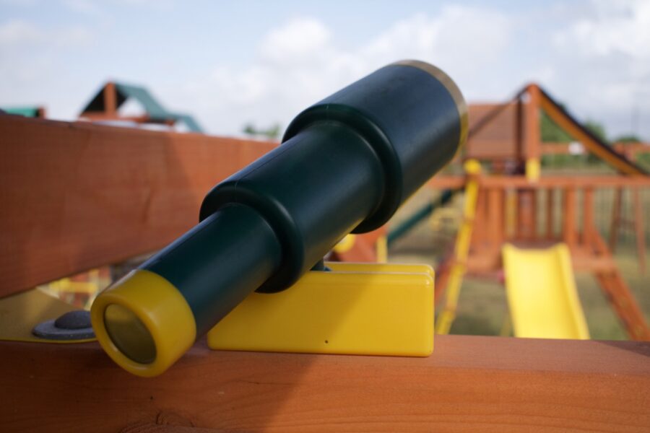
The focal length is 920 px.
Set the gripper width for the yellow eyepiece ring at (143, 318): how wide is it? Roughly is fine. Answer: 6cm
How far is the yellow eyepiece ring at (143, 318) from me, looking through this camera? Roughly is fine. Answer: 50cm
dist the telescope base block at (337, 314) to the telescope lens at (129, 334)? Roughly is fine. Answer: 15cm
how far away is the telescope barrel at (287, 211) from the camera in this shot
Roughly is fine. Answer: 55cm
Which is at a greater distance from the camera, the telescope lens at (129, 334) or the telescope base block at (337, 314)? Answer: The telescope base block
